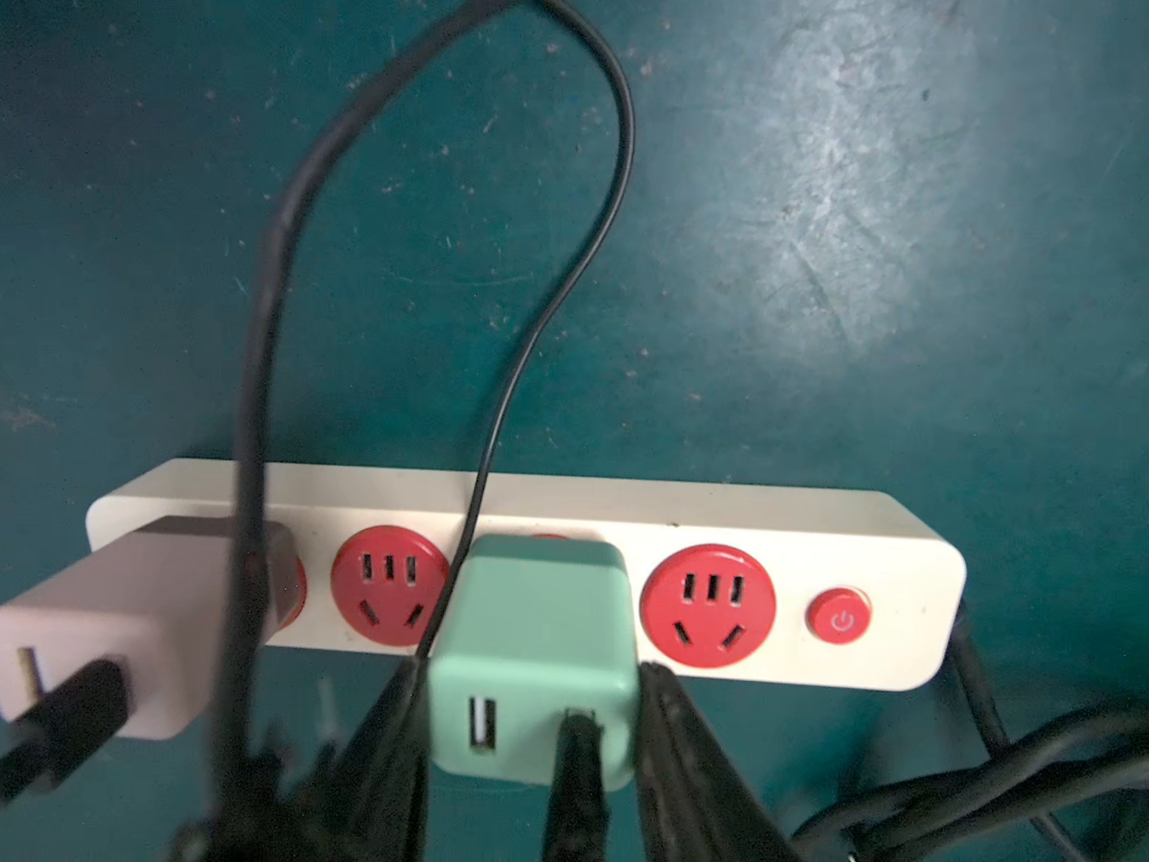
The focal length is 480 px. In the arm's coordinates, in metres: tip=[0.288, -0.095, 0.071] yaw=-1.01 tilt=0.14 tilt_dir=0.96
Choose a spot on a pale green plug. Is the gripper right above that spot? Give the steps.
Pale green plug: at (536, 659)
Going straight down, the gripper lands at: (538, 692)
Error right in the picture: about -0.001 m
Error up in the picture: about 0.010 m
Picture right, in the arm's axes = (cos(yaw), sin(yaw)) = (cos(-1.01), sin(-1.01)) = (0.532, -0.847)
Picture up, in the arm's axes = (-sin(yaw), cos(yaw)) = (0.847, 0.532)
Move = error right * picture right + error up * picture up = -0.001 * (0.532, -0.847) + 0.010 * (0.847, 0.532) = (0.008, 0.006) m
New position = tip + move = (0.288, -0.095) + (0.008, 0.006) = (0.296, -0.089) m
Length of the move = sqrt(0.008^2 + 0.006^2) = 0.010 m
Lined up (within 0.02 m)? 0.010 < 0.02, so yes
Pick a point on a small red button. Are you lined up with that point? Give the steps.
Small red button: at (838, 615)
Going straight down, the gripper lands at: (538, 692)
Error right in the picture: about 0.077 m
Error up in the picture: about -0.009 m (measured parallel to the ground, though from here the point appears above the landing spot)
Picture right, in the arm's axes = (cos(yaw), sin(yaw)) = (cos(-1.01), sin(-1.01)) = (0.532, -0.847)
Picture up, in the arm's axes = (-sin(yaw), cos(yaw)) = (0.847, 0.532)
Move = error right * picture right + error up * picture up = 0.077 * (0.532, -0.847) + (-0.009) * (0.847, 0.532) = (0.033, -0.070) m
New position = tip + move = (0.288, -0.095) + (0.033, -0.070) = (0.321, -0.165) m
Length of the move = sqrt(0.033^2 + (-0.070)^2) = 0.077 m
Lined up (within 0.02 m)? 0.077 >= 0.02, so no
